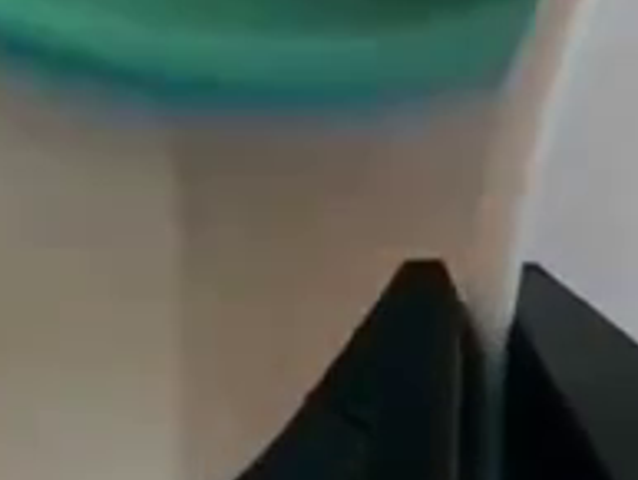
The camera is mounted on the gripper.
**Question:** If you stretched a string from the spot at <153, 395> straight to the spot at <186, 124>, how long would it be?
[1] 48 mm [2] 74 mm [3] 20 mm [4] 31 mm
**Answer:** 1

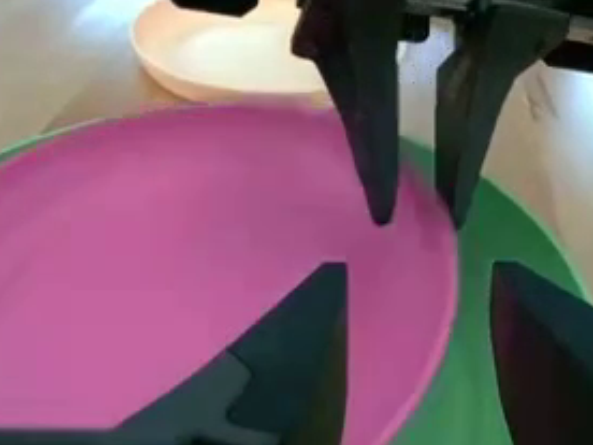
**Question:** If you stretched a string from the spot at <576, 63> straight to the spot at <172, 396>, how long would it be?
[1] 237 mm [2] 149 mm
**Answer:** 1

